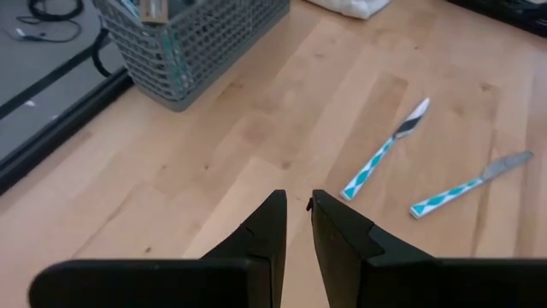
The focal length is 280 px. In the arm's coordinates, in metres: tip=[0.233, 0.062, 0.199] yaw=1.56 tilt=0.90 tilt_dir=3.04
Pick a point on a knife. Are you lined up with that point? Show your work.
Knife: at (504, 163)
Where the gripper would land if lowered vertically: (264, 280)
Offset right in the picture ≈ 0.332 m
Offset up in the picture ≈ 0.152 m
Picture right, in the arm's axes = (cos(yaw), sin(yaw)) = (cos(1.56), sin(1.56)) = (0.011, 1.000)
Picture up, in the arm's axes = (-sin(yaw), cos(yaw)) = (-1.000, 0.011)
Move = offset right × picture right + offset up × picture up = 0.332 × (0.011, 1.000) + 0.152 × (-1.000, 0.011) = (-0.148, 0.334) m
Target = tip + move = (0.233, 0.062) + (-0.148, 0.334) = (0.085, 0.396) m
Length of the move = √((-0.148)² + 0.334²) = 0.365 m
Lined up (within 0.02 m)? 0.365 ≥ 0.02, so no
